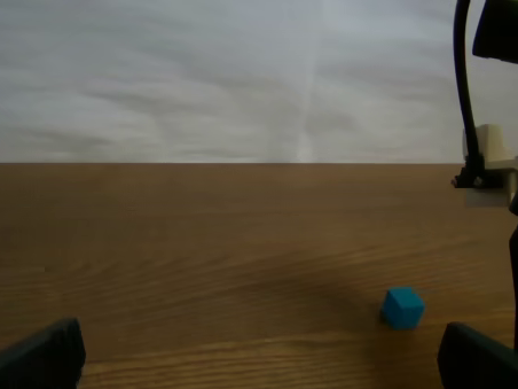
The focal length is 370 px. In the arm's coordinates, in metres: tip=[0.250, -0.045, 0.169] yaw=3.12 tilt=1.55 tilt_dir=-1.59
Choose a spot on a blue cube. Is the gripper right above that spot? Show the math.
Blue cube: pixel (403, 308)
Spot straight below the gripper: below the image
Error right in the image ≈ 0.139 m
Error up in the image ≈ 0.198 m
Image right, in the arm's axes = (cos(yaw), sin(yaw)) = (cos(3.12), sin(3.12)) = (-1.000, 0.022)
Image up, in the arm's axes = (-sin(yaw), cos(yaw)) = (-0.022, -1.000)
Move = error right × image right + error up × image up = 0.139 × (-1.000, 0.022) + 0.198 × (-0.022, -1.000) = (-0.143, -0.195) m
Target = tip + move = (0.250, -0.045) + (-0.143, -0.195) = (0.107, -0.240) m
Distance to move = √((-0.143)² + (-0.195)²) = 0.242 m
Lined up (within 0.02 m)? 0.242 ≥ 0.02, so no
